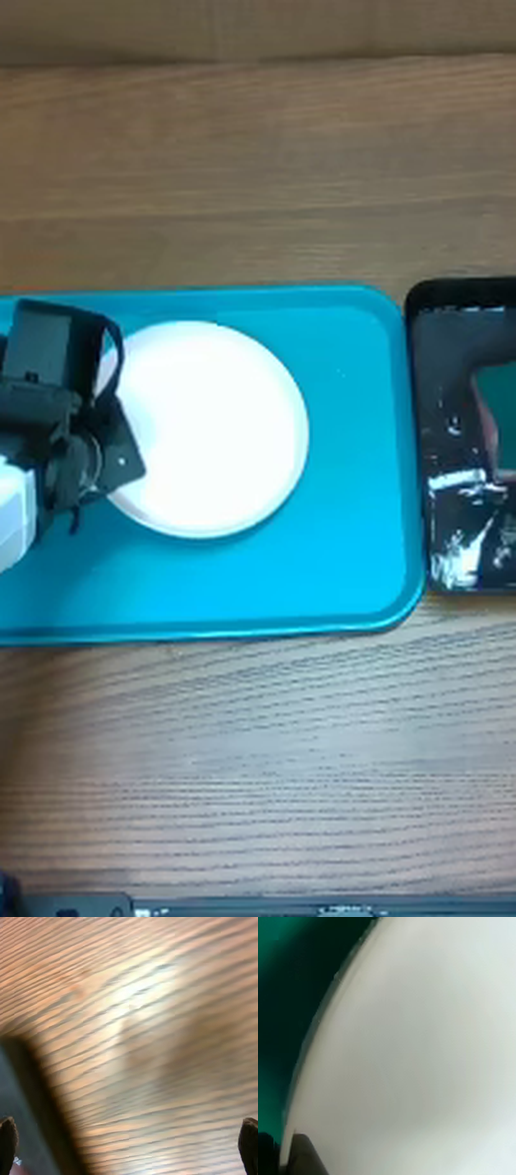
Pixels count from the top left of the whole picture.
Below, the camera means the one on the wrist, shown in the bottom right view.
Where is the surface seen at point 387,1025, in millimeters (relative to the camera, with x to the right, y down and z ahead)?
(0, -6, 114)

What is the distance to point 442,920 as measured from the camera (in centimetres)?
11.3

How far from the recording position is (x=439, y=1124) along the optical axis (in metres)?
0.132

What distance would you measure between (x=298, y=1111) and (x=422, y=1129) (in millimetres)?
41

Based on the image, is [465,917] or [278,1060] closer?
[465,917]

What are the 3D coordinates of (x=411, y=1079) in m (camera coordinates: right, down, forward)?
(0.006, 0.009, 0.123)

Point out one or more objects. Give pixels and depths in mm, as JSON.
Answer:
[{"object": "tray", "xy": [458, 1020], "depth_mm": 125}, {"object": "white plate", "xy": [484, 1033], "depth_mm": 131}]

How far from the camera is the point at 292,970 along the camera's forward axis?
13.7 centimetres

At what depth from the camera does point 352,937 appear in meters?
0.144

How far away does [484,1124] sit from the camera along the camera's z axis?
141 mm

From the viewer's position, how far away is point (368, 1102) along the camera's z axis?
11.7cm

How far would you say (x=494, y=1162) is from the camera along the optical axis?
14.8 centimetres

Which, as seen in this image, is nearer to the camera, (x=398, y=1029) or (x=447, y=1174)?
(x=398, y=1029)

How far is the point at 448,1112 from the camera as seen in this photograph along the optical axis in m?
0.133

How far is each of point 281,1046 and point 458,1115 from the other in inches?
2.33

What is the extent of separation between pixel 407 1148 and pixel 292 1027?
0.052 metres
